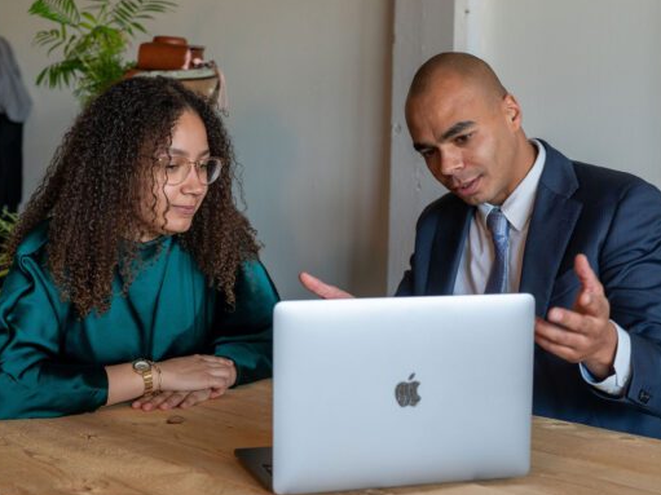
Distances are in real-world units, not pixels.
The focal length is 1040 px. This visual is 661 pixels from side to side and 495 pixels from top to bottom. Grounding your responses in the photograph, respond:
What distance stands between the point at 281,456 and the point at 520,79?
6.17 ft

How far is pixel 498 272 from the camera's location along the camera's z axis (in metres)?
2.29

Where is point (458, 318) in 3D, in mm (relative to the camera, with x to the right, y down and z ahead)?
(168, 93, 1362)

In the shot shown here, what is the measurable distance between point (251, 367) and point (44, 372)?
45 centimetres

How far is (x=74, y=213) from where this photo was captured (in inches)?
82.0

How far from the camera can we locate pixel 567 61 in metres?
2.84

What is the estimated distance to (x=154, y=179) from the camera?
6.86ft

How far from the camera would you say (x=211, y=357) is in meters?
2.08

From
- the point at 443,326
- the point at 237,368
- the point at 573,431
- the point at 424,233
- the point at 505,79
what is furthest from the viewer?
the point at 505,79

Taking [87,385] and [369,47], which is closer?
[87,385]

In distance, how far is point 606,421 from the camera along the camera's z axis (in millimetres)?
2052

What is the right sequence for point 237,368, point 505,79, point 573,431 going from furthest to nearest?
point 505,79 → point 237,368 → point 573,431

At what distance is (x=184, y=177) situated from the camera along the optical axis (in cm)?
211

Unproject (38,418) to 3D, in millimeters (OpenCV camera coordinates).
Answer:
(-514, 300, 1832)

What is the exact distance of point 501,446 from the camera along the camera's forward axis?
4.66 ft

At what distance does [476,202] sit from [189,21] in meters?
2.07

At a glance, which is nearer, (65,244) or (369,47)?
(65,244)

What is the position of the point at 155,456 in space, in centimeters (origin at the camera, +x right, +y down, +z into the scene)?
(-26, 31, 156)

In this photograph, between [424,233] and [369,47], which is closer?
[424,233]

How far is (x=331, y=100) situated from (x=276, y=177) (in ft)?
1.26

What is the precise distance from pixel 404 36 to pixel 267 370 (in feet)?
4.73

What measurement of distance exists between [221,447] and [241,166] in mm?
2266

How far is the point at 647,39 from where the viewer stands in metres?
2.67
